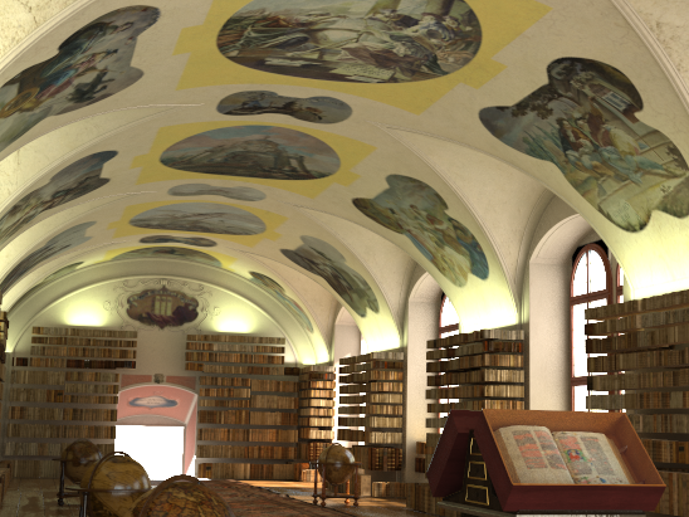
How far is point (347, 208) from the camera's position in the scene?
1042 inches

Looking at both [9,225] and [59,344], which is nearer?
[9,225]

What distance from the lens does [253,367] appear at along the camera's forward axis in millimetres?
38317

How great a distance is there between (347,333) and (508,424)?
29.5 m

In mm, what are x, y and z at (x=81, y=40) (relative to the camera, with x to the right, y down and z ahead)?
(-3266, -2700, 13835)

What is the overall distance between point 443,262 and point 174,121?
7.82 metres

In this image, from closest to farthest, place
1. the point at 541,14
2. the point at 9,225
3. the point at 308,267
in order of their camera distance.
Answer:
the point at 541,14 < the point at 9,225 < the point at 308,267

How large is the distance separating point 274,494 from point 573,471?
21089 mm

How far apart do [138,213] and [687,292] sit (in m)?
17.6

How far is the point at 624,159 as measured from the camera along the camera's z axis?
1692cm

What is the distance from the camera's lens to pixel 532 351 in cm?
2270

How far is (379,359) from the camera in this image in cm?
3029

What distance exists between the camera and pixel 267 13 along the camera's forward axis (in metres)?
15.3

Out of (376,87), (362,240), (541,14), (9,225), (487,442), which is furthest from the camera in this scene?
(362,240)

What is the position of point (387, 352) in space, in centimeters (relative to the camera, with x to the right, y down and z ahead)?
(117, 254, 3012)

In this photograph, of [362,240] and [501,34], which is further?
[362,240]

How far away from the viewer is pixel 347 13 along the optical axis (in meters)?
15.5

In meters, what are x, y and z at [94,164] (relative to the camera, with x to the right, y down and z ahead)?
(-4.88, -1.85, 21.89)

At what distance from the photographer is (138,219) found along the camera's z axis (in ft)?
101

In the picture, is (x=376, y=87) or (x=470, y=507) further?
(x=376, y=87)

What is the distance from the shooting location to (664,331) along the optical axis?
16.0m

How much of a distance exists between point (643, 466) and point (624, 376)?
29.1 ft

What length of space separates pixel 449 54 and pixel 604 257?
22.5ft
